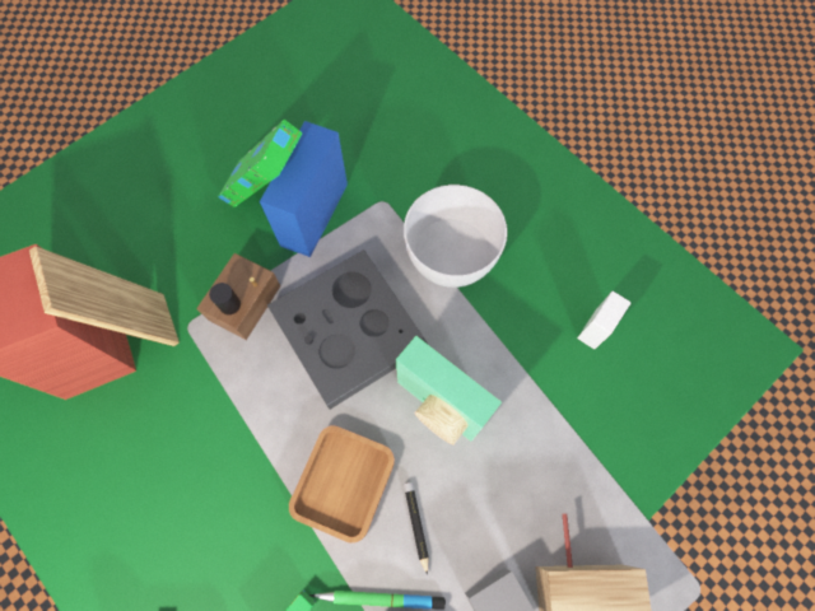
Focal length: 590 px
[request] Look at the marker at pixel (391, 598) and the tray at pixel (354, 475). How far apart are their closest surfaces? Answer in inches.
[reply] 1.7 in
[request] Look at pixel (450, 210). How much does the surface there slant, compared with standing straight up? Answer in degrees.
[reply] 17°
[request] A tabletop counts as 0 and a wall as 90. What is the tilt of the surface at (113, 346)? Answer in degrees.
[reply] 90°
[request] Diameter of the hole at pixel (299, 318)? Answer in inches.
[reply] 0.5 in
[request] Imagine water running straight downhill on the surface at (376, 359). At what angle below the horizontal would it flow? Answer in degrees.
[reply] 0°
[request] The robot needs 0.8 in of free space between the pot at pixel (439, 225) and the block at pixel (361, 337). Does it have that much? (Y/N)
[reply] Y
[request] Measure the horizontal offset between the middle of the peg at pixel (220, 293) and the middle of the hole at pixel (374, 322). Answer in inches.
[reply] 6.0 in
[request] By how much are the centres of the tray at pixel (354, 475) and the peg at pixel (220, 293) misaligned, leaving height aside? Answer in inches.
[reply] 8.5 in
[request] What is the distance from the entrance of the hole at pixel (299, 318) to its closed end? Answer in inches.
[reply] 0.4 in
